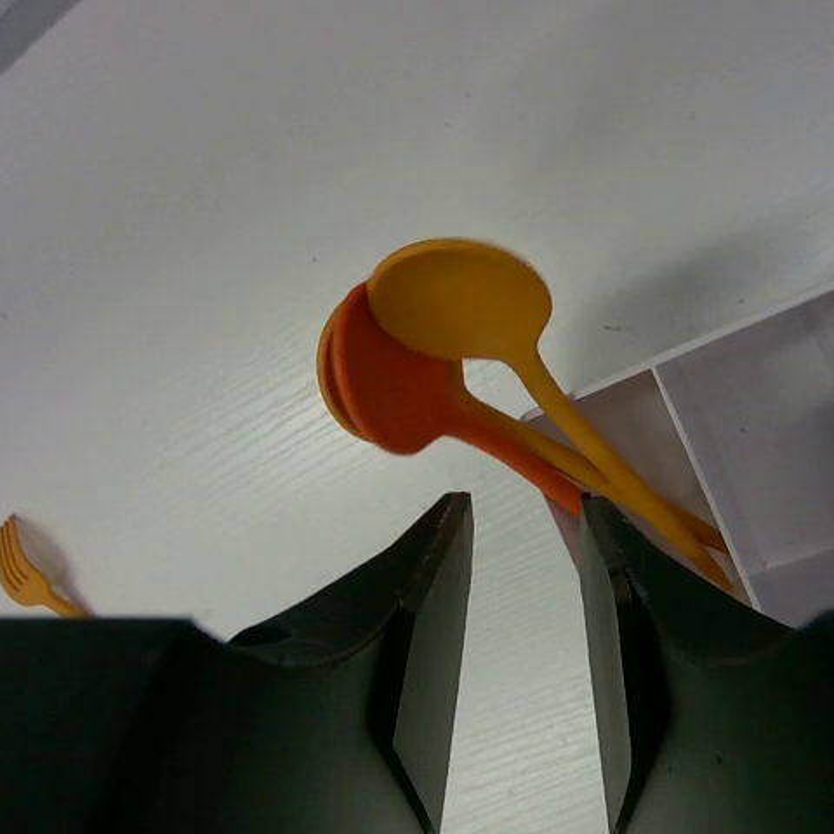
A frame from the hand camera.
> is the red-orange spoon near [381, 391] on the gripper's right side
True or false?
false
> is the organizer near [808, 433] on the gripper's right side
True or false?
true
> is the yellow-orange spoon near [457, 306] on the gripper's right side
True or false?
false
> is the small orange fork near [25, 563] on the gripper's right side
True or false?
false
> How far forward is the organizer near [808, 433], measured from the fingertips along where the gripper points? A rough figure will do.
7 cm along the approach axis.
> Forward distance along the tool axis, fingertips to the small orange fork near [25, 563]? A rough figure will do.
About 8 cm.
